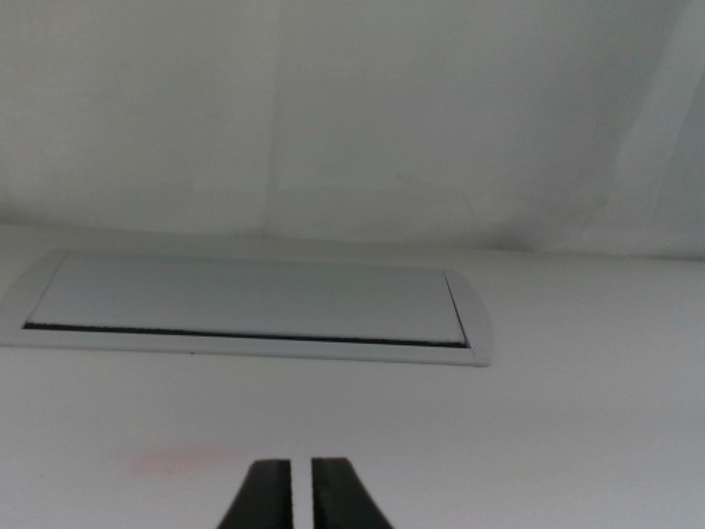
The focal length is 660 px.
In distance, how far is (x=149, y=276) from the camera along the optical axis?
0.486 metres

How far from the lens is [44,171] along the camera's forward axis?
1.711 ft

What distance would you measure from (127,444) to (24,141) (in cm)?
28.3

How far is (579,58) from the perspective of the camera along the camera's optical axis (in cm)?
49.6

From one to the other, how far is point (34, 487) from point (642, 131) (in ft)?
1.604

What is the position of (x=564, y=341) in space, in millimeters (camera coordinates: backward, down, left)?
(-471, 54, -147)

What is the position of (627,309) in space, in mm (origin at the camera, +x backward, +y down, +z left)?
(-515, 34, -208)

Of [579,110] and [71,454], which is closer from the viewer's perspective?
[71,454]

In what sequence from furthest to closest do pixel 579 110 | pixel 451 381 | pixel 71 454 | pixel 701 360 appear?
pixel 579 110
pixel 701 360
pixel 451 381
pixel 71 454

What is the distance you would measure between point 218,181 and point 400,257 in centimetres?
16.1

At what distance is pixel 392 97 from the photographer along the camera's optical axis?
1.646 ft

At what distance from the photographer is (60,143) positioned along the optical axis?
1.669 feet

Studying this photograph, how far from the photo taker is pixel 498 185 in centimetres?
55.5

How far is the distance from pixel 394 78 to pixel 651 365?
0.268 meters

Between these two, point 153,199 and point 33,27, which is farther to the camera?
point 153,199

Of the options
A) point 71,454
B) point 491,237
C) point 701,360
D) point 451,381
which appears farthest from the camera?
point 491,237

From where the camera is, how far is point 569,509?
13.37 inches

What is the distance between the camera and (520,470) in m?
0.361

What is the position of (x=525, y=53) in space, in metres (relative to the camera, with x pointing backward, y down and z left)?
(-0.491, -0.153, -0.125)

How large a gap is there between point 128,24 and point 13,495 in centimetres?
31.5

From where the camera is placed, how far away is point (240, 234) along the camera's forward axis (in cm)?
56.0

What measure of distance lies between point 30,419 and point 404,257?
308 mm
